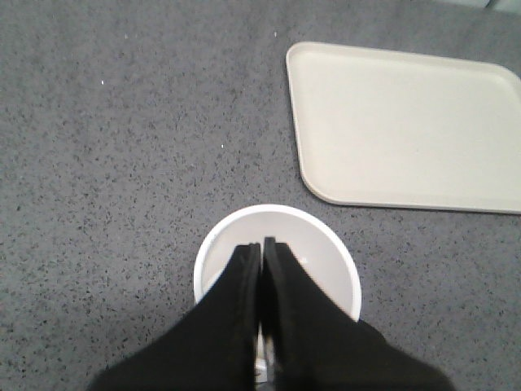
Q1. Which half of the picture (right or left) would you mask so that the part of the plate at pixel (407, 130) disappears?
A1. right

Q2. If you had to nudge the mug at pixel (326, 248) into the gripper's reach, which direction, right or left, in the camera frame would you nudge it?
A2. left

